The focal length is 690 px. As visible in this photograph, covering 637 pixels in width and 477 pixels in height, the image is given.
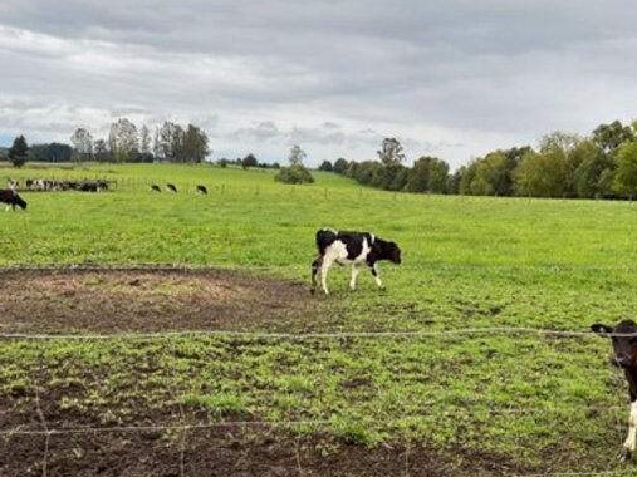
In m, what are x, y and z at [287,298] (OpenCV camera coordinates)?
(-0.62, 1.19, 13.67)

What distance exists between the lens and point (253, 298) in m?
13.4

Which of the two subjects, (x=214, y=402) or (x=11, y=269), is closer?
(x=214, y=402)

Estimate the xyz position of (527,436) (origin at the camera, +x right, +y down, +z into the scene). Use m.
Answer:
(2.08, 1.97, 6.69)

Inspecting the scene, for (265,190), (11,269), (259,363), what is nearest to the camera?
(259,363)

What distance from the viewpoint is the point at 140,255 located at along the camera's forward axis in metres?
18.7

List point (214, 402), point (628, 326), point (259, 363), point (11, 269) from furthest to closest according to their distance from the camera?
point (11, 269)
point (259, 363)
point (214, 402)
point (628, 326)

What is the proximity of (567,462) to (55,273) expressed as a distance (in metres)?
12.4

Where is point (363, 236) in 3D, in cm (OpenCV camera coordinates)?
(102, -4, 1541)

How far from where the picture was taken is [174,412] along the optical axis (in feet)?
23.4

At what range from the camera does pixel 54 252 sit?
1879 cm

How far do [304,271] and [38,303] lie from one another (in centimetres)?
638

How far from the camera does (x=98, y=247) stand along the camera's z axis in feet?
64.7

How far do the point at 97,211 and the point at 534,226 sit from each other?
773 inches

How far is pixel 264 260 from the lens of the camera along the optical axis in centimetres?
1846

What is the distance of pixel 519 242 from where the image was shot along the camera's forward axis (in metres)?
23.7

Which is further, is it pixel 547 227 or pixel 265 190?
pixel 265 190

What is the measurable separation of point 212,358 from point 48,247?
477 inches

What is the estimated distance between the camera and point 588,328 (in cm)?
1120

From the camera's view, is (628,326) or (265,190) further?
(265,190)

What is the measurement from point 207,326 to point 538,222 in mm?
23921

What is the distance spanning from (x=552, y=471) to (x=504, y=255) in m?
15.0

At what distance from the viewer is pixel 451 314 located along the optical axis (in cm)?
1213
